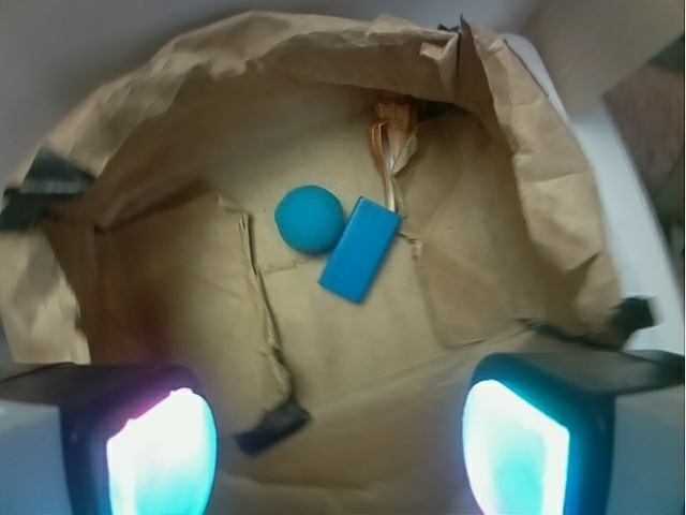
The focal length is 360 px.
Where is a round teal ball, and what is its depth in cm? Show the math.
Location: (309, 218)
Edge pixels: (283, 199), (338, 240)
Size in the image = √((338 - 283)² + (240 - 199)²) = 69 px
Real size ≈ 4.2 cm
Depth = focal length · real size / size in the image = 360 · 4.2 / 69 = 21.9 cm
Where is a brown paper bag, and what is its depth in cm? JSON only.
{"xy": [516, 162], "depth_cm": 13.8}
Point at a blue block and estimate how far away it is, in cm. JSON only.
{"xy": [361, 251], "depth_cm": 21.9}
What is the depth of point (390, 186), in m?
0.226
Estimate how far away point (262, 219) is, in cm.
23.8
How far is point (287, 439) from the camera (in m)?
0.220
